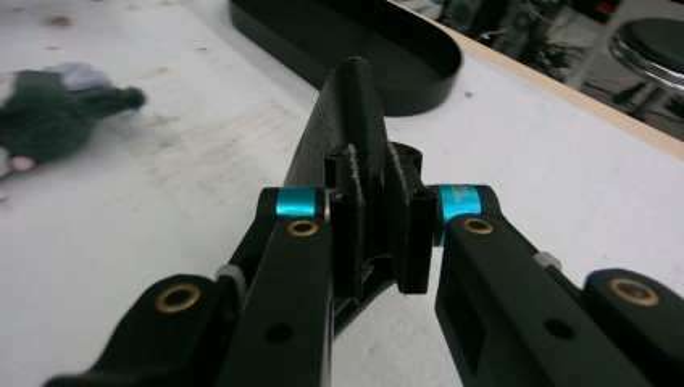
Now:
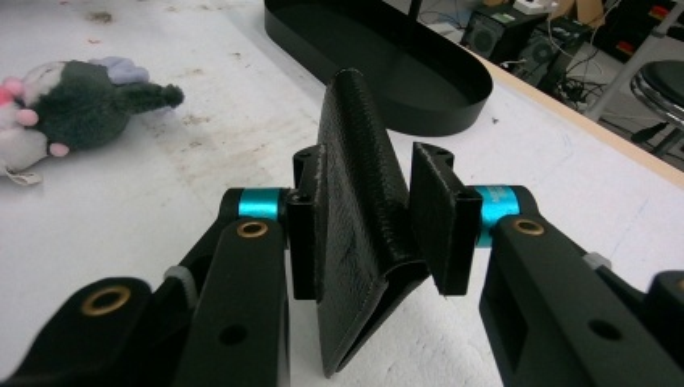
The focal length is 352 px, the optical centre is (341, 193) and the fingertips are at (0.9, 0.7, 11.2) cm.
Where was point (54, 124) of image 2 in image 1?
[12, 138]
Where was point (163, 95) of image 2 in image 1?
[124, 98]
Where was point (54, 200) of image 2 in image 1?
[23, 214]
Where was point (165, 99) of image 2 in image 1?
[127, 102]
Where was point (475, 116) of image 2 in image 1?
[446, 92]
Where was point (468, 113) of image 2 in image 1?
[439, 89]
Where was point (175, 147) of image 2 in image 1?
[144, 150]
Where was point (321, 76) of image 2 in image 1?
[291, 64]
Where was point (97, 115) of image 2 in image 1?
[56, 124]
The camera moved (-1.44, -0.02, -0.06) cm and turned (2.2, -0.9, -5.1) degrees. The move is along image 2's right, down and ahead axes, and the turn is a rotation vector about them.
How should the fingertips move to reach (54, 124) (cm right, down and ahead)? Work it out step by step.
In image 1: (12, 138)
Lens distortion: small
Without the rotation = (12, 138) rotated by (-2.2, 0.9, 5.1) degrees = (30, 124)
Parallax in x = 30 - 54 = -24 px
Pixels from centre = 30 - 341 = -311 px
Depth = (focal length * move right - pixels from centre * move ahead) / parallax = (352 * (-1.44) - (-311) * (-0.06)) / (-24) = (-506.88 - 18.66) / (-24) = -525.54 / (-24) = 21.9 cm
Right of the camera ≈ -18.1 cm
Down from the camera ≈ -4.3 cm
Offset = (right, down, depth) - fingertips = (-18.1, -4.3, 21.9) - (0.9, 0.7, 11.2) = (-19.0, -5.0, 10.7) cm
Between the fingers? no
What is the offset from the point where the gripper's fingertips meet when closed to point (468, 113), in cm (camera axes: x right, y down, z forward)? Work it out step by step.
In image 1: (439, 89)
Lens distortion: small
Without the rotation = (439, 89) rotated by (-2.2, 0.9, 5.1) degrees = (452, 112)
Parallax in x = 452 - 468 = -16 px
Pixels from centre = 452 - 341 = 111 px
Depth = (focal length * move right - pixels from centre * move ahead) / parallax = (352 * (-1.44) - 111 * (-0.06)) / (-16) = (-506.88 - (-6.66)) / (-16) = -500.22 / (-16) = 31.3 cm
Right of the camera = (x - centre x) * depth / focal length = (468 - 341) * 31.3 / 352 = 11.3 cm
Down from the camera = (y - centre y) * depth / focal length = (113 - 193) * 31.3 / 352 = -7.1 cm
Offset = (right, down, depth) - fingertips = (11.3, -7.1, 31.3) - (0.9, 0.7, 11.2) = (10.4, -7.8, 20.1) cm
Between the fingers? no
